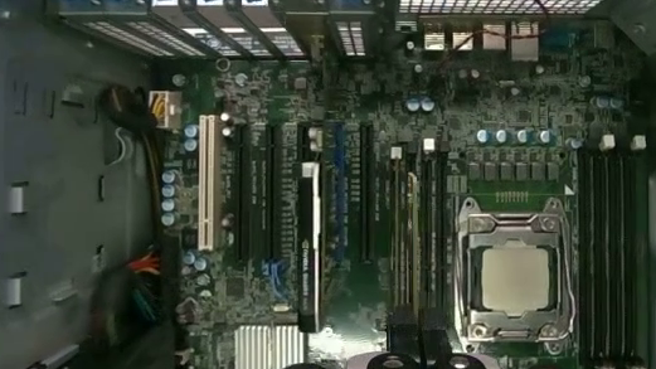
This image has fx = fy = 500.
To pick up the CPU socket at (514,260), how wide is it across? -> 74 mm, roughly.
